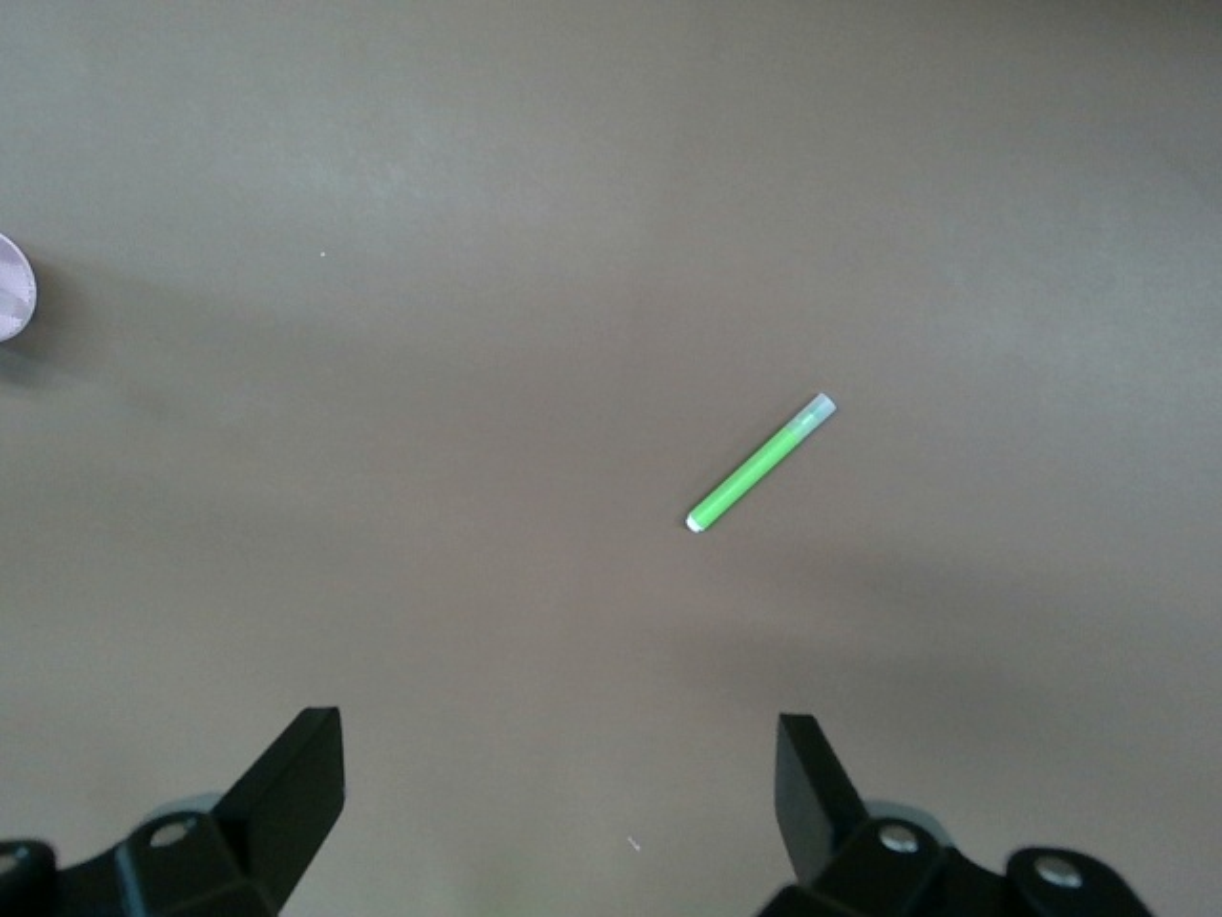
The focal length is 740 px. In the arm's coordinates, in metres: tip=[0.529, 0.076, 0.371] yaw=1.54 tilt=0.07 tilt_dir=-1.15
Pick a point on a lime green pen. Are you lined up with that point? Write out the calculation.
Lime green pen: pixel (821, 409)
Going straight down, the gripper lands at: (626, 469)
Gap right in the image ≈ 0.137 m
Gap up in the image ≈ 0.042 m
Image right, in the arm's axes = (cos(yaw), sin(yaw)) = (cos(1.54), sin(1.54)) = (0.031, 1.000)
Image up, in the arm's axes = (-sin(yaw), cos(yaw)) = (-1.000, 0.031)
Move = gap right · image right + gap up · image up = 0.137 · (0.031, 1.000) + 0.042 · (-1.000, 0.031) = (-0.038, 0.138) m
Goal = tip + move = (0.529, 0.076) + (-0.038, 0.138) = (0.491, 0.214) m
Length of the move = √((-0.038)² + 0.138²) = 0.143 m
Lined up (within 0.02 m)? 0.143 ≥ 0.02, so no
